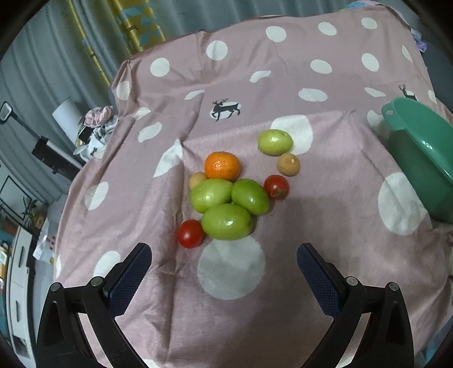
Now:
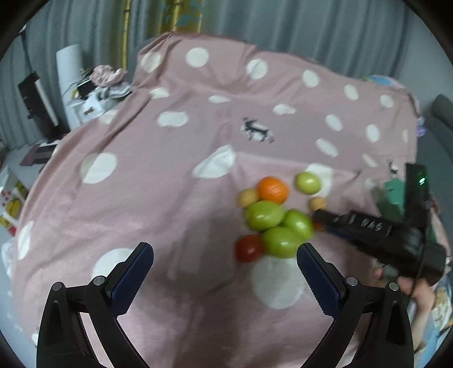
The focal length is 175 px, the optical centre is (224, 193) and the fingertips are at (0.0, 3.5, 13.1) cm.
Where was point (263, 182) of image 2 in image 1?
[207, 160]
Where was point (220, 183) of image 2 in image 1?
[166, 177]
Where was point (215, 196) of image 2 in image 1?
[163, 191]
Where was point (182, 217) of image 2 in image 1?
[141, 217]
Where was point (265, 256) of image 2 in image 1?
[207, 239]
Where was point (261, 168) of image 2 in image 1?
[216, 146]
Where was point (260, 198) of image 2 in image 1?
[207, 178]
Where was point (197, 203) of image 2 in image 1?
[150, 201]
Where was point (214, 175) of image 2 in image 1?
[162, 171]
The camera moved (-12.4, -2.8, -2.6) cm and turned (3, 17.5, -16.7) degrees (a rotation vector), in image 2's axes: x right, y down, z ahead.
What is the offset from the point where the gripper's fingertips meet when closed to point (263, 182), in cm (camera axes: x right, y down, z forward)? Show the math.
Same point in image 1: (207, 160)
Lens distortion: small
Without the rotation = (207, 160) rotated by (-3, -17.5, 16.7) degrees = (161, 156)
Shift in x = 161 − 263 = -102 px
Pixels from centre = 161 − 224 = -63 px
Depth = (focal length × move right − pixels from centre × move ahead) / shift = (175 × (-12.4) − (-63) × (-2.6)) / (-102) = (-2170 − 163.8) / (-102) = -2333.8 / (-102) = 22.9 cm
Right of the camera = (x − centre x) × depth / focal length = (263 − 224) × 22.9 / 175 = 5.1 cm
Down from the camera = (y − centre y) × depth / focal length = (182 − 193) × 22.9 / 175 = -1.4 cm
From the fingertips = (right, down, depth) − fingertips = (5.1, -1.4, 22.9) − (0.0, 3.5, 13.1) = (5.1, -4.9, 9.8) cm
Is that point where the fingertips would close? no
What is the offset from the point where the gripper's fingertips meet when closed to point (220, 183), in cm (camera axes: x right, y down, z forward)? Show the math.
Same point in image 1: (166, 177)
Lens distortion: small
Without the rotation = (166, 177) rotated by (-3, -17.5, 16.7) degrees = (107, 157)
Shift in x = 107 − 220 = -113 px
Pixels from centre = 107 − 224 = -117 px
Depth = (focal length × move right − pixels from centre × move ahead) / shift = (175 × (-12.4) − (-117) × (-2.6)) / (-113) = (-2170 − 304.2) / (-113) = -2474.2 / (-113) = 21.9 cm
Right of the camera = (x − centre x) × depth / focal length = (220 − 224) × 21.9 / 175 = -0.5 cm
Down from the camera = (y − centre y) × depth / focal length = (183 − 193) × 21.9 / 175 = -1.3 cm
From the fingertips = (right, down, depth) − fingertips = (-0.5, -1.3, 21.9) − (0.0, 3.5, 13.1) = (-0.5, -4.8, 8.8) cm
Is that point where the fingertips would close? no
